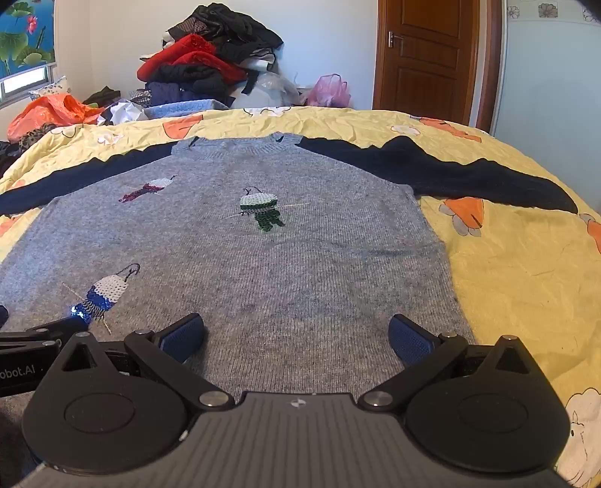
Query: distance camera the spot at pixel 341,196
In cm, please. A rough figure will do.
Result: It's about 26cm away.
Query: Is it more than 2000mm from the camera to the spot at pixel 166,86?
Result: nope
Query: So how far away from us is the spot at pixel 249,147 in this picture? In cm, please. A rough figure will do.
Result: I'd estimate 37cm.
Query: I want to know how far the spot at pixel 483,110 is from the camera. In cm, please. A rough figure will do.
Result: It's 99cm away.
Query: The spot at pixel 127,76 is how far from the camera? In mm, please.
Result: The spot at pixel 127,76 sits about 1873mm away.
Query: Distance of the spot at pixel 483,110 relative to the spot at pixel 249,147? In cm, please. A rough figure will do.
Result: Close to 125cm.
